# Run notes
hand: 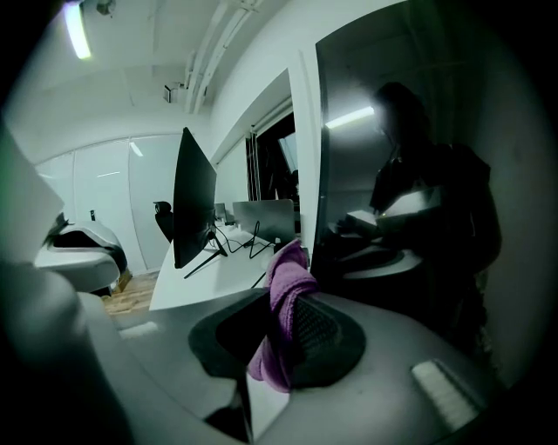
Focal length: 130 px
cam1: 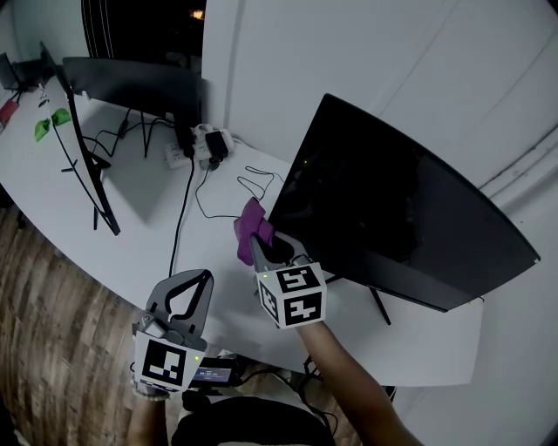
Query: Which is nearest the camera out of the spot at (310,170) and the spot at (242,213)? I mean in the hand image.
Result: The spot at (310,170) sits closer.
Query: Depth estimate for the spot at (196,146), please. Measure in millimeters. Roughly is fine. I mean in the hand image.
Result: I'd say 351 mm.
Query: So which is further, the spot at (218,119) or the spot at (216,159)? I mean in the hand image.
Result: I'd go with the spot at (216,159).
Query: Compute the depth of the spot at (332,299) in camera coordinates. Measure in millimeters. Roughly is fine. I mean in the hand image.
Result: About 80 mm from the camera.
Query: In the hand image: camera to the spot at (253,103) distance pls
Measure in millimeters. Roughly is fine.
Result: Its depth is about 824 mm.
